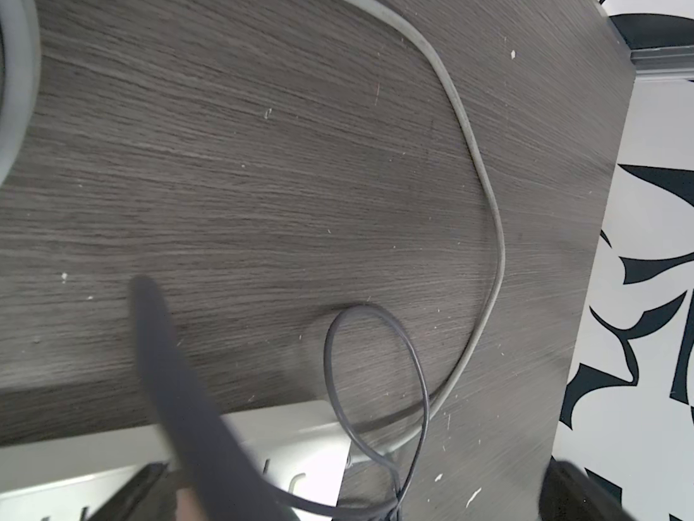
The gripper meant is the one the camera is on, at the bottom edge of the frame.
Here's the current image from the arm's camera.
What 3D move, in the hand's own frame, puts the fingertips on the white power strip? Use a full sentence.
Measured from the fingertips in the gripper frame, the white power strip lies 0.110 meters left, 0.044 meters down and 0.029 meters forward.
